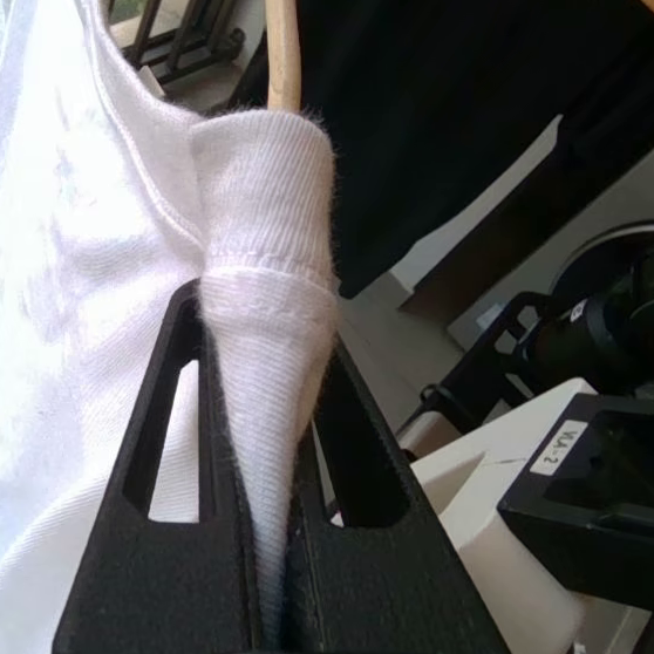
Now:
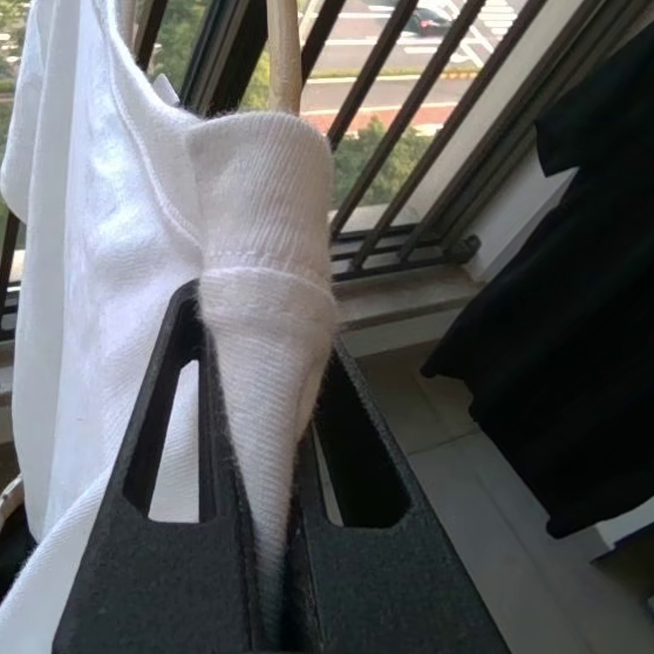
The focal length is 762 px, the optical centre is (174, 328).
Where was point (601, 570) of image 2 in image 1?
[406, 313]
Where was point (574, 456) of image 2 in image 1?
[346, 224]
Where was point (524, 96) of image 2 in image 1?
out of view
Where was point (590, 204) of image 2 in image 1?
out of view
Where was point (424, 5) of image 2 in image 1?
out of view
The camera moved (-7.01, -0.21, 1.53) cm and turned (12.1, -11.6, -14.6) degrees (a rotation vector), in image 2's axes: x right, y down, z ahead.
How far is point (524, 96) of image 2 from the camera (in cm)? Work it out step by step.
Same point in image 1: out of view, so can't triangulate
Depth ≈ 141.5 cm
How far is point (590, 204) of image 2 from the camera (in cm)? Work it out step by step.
Same point in image 1: out of view, so can't triangulate
Depth ≈ 85.3 cm
